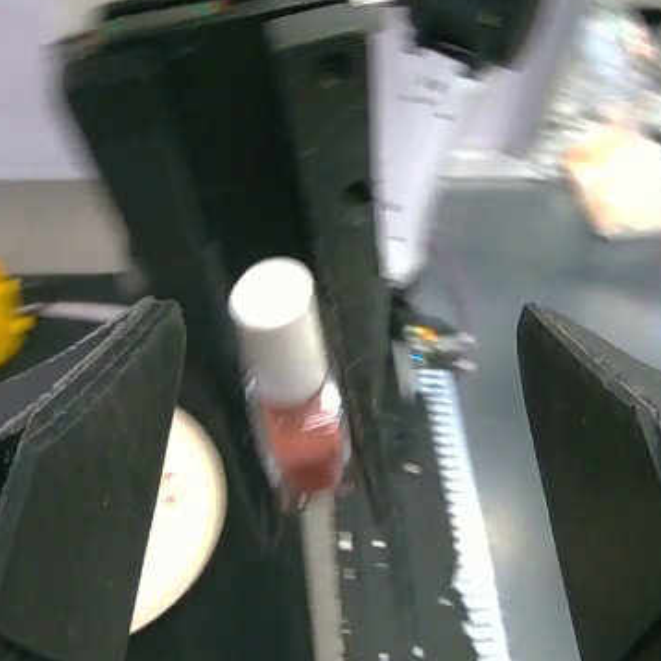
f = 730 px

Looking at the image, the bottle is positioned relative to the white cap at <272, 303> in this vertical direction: down.
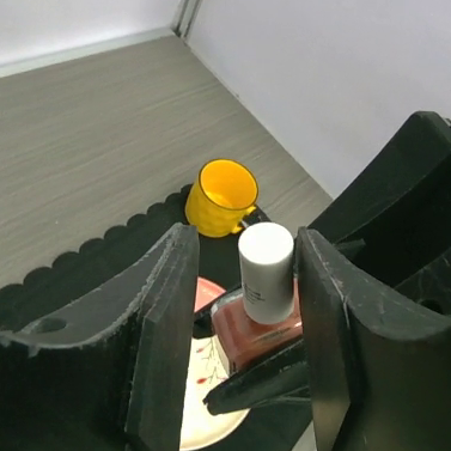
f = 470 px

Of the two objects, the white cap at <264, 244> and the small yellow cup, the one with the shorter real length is the white cap.
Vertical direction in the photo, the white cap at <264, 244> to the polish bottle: down.
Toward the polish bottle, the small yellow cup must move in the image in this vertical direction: down.
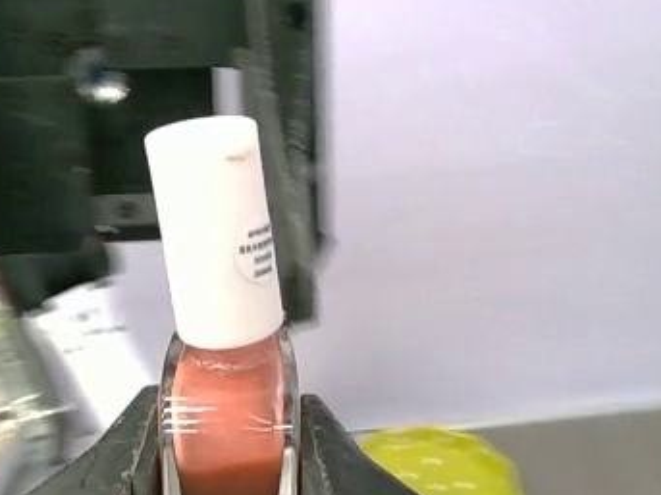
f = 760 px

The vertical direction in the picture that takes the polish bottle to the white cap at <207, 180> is up.
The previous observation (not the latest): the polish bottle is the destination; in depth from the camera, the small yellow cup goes closer
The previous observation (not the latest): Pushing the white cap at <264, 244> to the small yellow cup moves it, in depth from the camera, farther
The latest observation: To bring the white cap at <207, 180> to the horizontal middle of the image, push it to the right.
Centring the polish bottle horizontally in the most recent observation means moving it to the right.
